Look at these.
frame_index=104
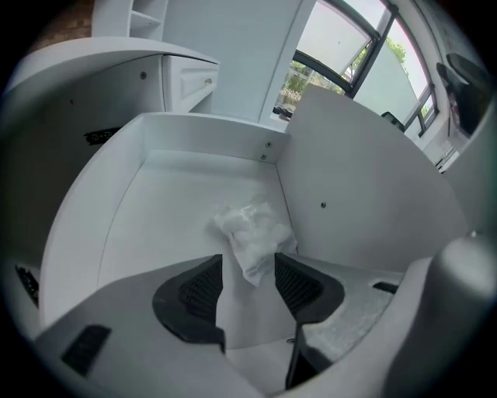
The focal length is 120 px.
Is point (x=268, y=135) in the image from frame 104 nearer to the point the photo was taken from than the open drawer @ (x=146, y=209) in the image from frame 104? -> No.
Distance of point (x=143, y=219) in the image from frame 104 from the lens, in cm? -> 14.0cm.
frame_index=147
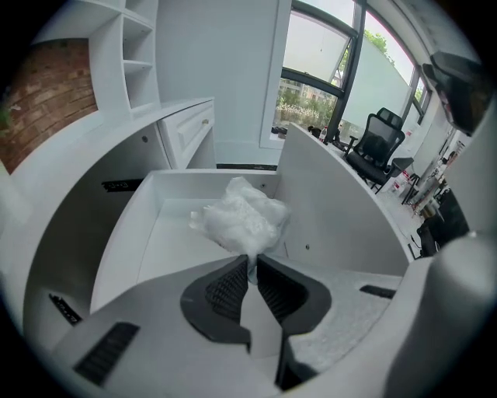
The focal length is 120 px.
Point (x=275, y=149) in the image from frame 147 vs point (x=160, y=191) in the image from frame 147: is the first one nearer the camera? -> No.
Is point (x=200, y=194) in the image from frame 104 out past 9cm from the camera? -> Yes.
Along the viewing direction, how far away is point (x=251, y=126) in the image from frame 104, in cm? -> 20.0cm.
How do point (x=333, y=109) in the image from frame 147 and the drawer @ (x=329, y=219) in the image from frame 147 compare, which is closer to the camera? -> The drawer @ (x=329, y=219) in the image from frame 147.
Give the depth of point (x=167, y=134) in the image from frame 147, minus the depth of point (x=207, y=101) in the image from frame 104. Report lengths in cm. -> -40.4cm.
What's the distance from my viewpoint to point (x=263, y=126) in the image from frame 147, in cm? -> 101.9cm.
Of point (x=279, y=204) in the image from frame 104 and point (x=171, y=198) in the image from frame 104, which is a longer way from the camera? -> Point (x=279, y=204) in the image from frame 104.
